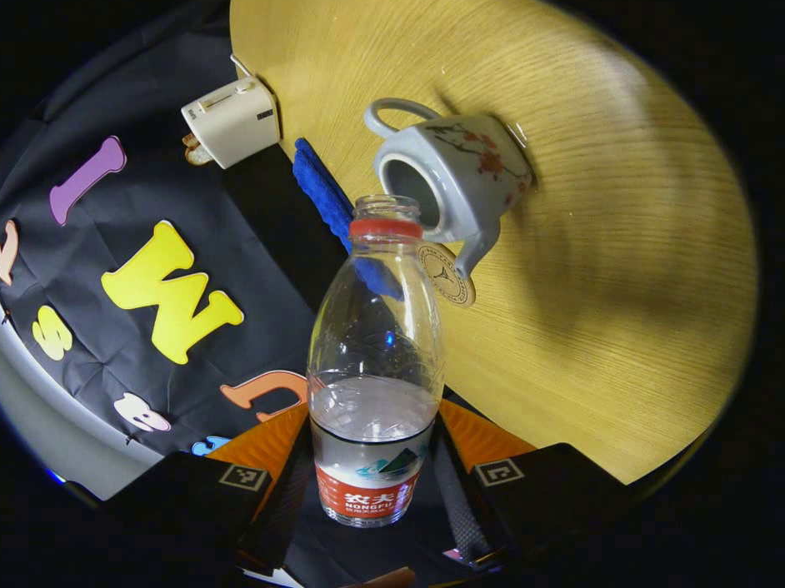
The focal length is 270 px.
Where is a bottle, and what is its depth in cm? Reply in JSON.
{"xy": [377, 360], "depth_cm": 9.2}
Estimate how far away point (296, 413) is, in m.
0.117
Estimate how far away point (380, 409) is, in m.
0.090
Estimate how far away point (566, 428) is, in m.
0.250
